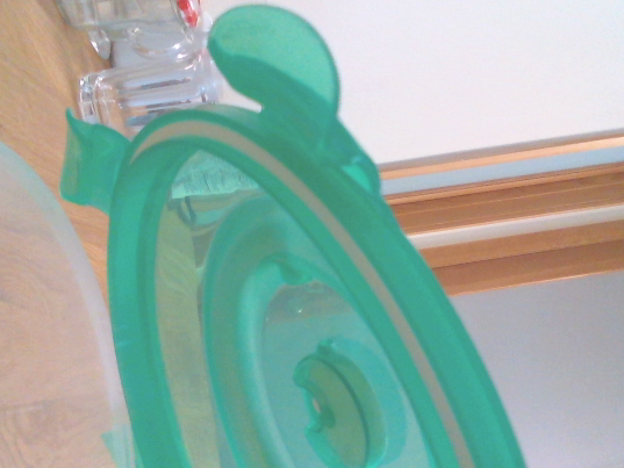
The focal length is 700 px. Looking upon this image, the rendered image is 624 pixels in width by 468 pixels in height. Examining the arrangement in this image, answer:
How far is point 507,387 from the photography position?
2475 millimetres

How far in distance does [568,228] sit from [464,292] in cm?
45.0

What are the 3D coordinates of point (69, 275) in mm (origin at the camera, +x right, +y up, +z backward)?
(-158, -27, -462)

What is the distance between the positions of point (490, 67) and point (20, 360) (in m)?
1.006

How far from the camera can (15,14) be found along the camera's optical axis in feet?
1.418

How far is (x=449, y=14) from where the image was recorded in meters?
1.063

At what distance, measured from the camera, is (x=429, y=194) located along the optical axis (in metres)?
2.442

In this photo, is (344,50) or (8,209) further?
(344,50)

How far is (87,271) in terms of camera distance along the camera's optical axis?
499 millimetres

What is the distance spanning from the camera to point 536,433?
2.442m

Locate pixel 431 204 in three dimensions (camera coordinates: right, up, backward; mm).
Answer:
(418, 102, -2457)

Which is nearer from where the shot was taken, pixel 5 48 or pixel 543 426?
pixel 5 48

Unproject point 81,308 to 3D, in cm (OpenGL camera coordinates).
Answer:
(-15.4, -5.0, -47.5)

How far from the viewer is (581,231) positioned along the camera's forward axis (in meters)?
2.573

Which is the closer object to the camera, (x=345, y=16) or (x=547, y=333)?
(x=345, y=16)

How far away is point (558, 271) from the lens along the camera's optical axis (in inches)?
100.59

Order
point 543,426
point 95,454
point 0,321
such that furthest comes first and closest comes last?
point 543,426 > point 95,454 > point 0,321

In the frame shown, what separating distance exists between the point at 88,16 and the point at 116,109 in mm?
70

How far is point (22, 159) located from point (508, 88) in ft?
3.321

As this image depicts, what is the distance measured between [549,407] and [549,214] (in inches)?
26.40

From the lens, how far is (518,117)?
4.445 feet

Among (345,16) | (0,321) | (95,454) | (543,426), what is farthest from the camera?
(543,426)

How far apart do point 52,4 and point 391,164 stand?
1004mm
